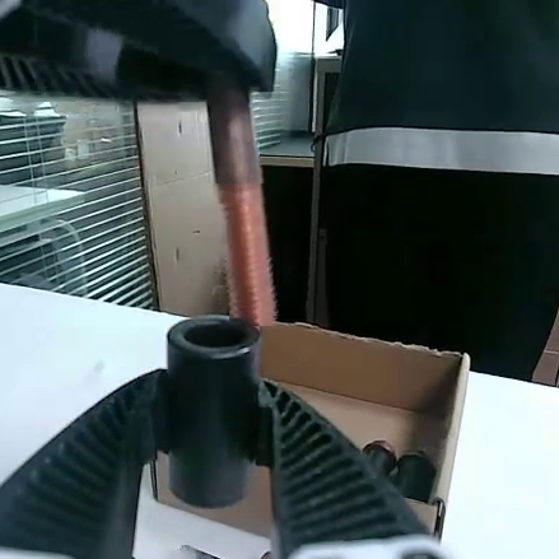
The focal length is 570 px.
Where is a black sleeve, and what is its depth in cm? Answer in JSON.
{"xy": [215, 439], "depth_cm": 13.2}
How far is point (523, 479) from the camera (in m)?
0.342
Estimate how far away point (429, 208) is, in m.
0.789
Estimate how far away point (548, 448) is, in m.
0.367
